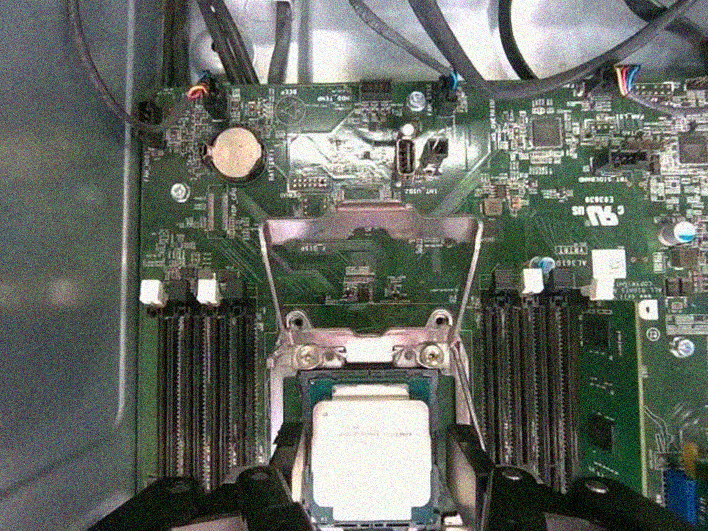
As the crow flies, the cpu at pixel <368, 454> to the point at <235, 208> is 10.6 centimeters.
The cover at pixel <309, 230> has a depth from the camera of 17.2 centimeters.
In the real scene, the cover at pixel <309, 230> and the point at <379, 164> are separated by 3.8 centimeters, point to point.
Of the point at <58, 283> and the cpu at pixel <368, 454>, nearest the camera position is the point at <58, 283>.
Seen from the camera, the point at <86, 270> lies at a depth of 14.4 centimeters.
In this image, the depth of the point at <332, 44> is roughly 19.2 centimeters.
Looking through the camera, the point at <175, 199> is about 17.4 centimeters away.
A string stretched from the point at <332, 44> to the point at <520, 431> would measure 17.8 centimeters.
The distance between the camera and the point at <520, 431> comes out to 16.4 centimeters.
